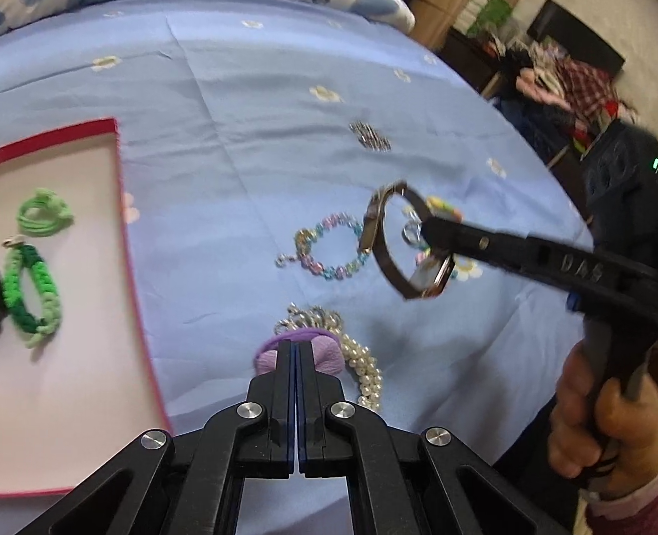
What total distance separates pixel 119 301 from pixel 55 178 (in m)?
0.145

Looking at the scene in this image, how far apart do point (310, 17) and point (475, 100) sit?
511 mm

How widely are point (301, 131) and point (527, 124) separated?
1.814 meters

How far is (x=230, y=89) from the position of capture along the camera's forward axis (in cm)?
32.2

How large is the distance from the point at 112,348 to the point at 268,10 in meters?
0.828

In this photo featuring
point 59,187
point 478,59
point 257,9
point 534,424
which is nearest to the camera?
point 59,187

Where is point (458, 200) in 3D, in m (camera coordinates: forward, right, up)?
(0.372, 0.170, 0.087)

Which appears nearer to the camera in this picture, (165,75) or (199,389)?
(199,389)

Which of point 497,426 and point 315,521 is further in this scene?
point 497,426

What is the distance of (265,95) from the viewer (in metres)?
0.342

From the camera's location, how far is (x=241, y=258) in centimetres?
21.2

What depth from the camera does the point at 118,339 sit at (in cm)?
14.8

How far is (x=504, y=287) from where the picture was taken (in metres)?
0.303

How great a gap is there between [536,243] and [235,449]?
0.141 metres

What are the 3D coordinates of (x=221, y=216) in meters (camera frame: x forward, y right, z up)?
(0.225, -0.082, 0.039)

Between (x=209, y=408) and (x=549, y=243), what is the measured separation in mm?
191

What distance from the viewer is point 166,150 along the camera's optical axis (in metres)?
0.242

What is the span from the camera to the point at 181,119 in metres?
0.268

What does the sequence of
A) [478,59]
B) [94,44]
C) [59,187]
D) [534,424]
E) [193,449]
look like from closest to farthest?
[193,449]
[59,187]
[534,424]
[94,44]
[478,59]

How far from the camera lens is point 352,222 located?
0.274 meters

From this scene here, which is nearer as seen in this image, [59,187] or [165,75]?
[59,187]

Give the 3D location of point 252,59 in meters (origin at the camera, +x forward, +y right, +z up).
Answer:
(0.386, -0.108, 0.319)

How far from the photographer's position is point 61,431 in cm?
10.4
